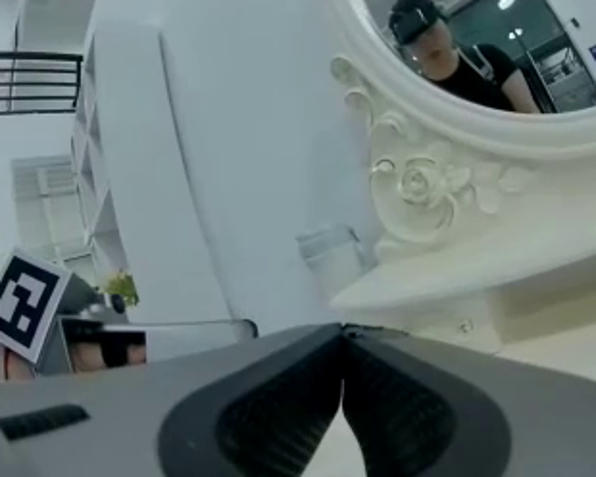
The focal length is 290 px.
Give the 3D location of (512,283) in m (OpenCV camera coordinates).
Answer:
(0.205, 0.053, 0.239)

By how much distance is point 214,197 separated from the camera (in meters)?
0.846

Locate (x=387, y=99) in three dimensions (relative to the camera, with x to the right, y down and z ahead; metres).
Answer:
(0.121, -0.190, 0.351)

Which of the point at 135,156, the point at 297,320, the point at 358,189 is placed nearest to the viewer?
the point at 358,189

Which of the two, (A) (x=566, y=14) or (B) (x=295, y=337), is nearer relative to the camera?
(B) (x=295, y=337)

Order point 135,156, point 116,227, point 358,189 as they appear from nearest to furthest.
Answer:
point 358,189, point 135,156, point 116,227

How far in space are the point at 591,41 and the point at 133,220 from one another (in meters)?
1.040

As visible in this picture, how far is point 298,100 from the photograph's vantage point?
0.537m

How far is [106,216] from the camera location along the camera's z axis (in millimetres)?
1063

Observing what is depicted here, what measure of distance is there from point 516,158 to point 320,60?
15.33 inches

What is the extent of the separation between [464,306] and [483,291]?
0.077 ft

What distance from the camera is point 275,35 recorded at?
536mm

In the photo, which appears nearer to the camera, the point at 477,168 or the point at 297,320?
the point at 477,168

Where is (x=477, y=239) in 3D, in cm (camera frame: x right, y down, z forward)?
(22.5, 0.8, 32.6)

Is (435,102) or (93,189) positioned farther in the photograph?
(93,189)

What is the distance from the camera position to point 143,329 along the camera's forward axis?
0.599 feet

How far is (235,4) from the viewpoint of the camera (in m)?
0.603

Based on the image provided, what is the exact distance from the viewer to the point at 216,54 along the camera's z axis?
0.702m

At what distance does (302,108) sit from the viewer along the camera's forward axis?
53.5 centimetres

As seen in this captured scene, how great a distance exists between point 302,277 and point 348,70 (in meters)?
0.443

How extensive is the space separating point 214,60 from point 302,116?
1.301ft

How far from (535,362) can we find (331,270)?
297mm

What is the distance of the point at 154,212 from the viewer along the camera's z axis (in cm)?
84.2
